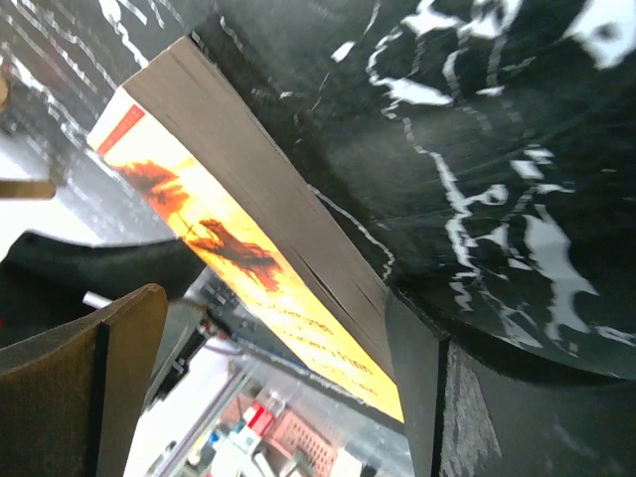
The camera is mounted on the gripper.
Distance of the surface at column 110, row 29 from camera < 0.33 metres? Yes.
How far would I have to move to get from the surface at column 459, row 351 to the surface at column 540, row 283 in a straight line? 0.030 metres.
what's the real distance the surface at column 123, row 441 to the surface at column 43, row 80 0.216 metres.
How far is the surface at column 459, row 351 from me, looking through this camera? 0.087 metres.
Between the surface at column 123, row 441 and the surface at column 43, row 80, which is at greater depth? The surface at column 43, row 80.
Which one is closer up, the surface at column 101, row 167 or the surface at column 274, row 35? The surface at column 274, row 35.
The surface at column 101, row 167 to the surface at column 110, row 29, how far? 0.188 metres.
